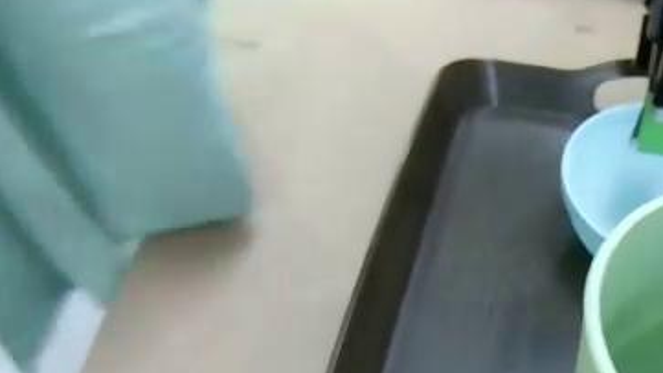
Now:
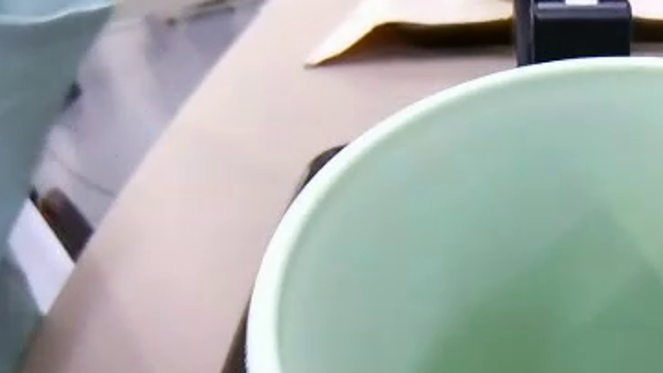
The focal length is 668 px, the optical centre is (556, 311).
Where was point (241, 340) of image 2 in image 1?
[391, 216]
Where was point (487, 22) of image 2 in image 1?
out of view
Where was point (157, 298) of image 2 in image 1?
[299, 160]
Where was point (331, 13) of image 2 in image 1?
out of view
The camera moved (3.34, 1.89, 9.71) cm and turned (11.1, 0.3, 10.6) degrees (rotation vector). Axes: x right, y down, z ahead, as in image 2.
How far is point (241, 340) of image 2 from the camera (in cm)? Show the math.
Same point in image 1: (391, 216)
Lens distortion: too large to triangulate
Depth by eye ≈ 23.7 cm
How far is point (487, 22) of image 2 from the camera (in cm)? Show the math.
Same point in image 1: out of view, so can't triangulate
Depth by eye ≈ 46.9 cm
